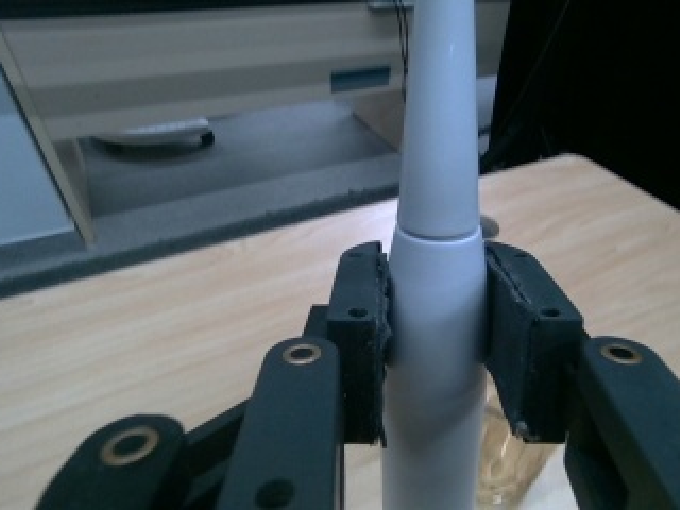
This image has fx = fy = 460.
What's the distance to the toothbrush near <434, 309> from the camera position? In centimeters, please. About 9.1 cm from the camera.
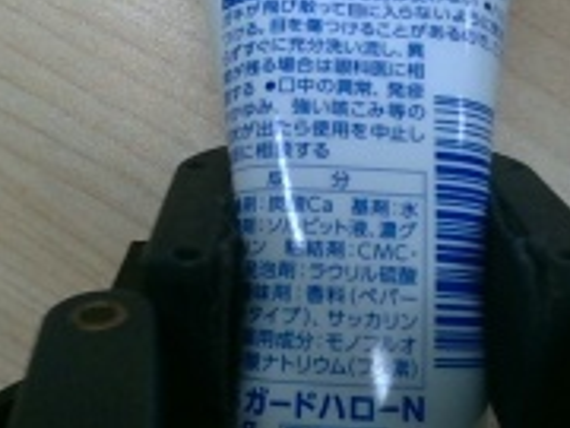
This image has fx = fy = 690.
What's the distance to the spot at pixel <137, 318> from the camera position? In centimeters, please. About 6.9 cm from the camera.
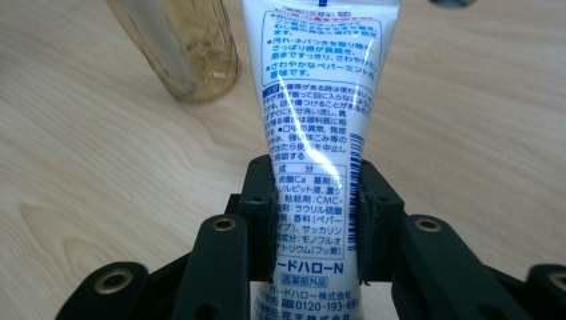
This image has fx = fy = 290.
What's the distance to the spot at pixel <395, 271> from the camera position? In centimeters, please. About 7.3 cm from the camera.
